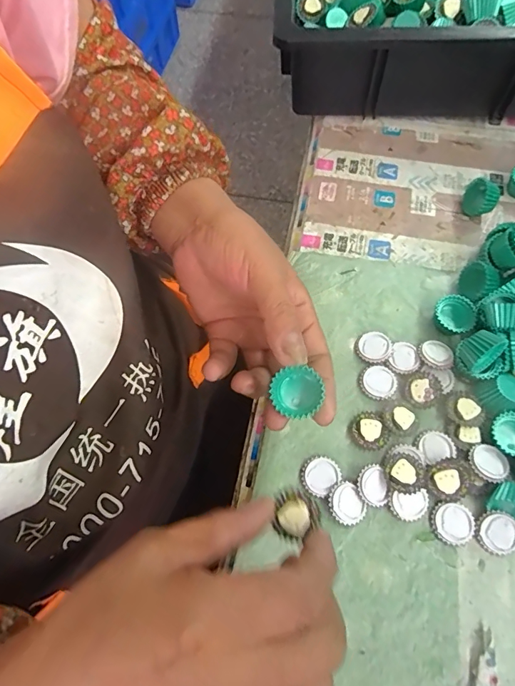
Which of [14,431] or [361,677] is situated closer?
[14,431]

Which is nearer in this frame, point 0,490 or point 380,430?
point 0,490

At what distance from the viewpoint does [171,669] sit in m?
0.158

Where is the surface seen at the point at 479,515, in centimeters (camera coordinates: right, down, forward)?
(15.2, 11.8, 28.9)

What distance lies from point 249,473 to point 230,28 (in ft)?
6.694

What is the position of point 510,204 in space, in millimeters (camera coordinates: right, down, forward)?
(242, -133, 405)

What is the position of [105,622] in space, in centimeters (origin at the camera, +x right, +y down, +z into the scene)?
(-6.2, 11.4, 17.1)

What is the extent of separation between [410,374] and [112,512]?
0.236 m

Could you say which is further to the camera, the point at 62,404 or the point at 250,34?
the point at 250,34

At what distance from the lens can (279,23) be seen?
367mm

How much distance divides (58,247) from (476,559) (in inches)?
12.85

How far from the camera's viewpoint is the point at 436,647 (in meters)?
0.261

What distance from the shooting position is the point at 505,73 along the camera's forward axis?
38.1cm

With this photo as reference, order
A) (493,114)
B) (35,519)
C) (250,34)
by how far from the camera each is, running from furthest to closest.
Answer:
(250,34) > (493,114) > (35,519)

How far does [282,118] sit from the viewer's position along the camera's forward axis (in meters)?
1.613

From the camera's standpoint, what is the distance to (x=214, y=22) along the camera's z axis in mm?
1803

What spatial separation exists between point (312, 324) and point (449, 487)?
0.145 meters

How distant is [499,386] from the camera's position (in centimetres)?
31.0

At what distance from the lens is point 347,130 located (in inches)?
17.47

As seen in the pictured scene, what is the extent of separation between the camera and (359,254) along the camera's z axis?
382mm

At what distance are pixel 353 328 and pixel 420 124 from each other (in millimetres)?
252

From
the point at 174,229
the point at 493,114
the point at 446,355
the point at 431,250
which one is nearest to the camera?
the point at 174,229

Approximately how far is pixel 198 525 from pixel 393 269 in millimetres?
269
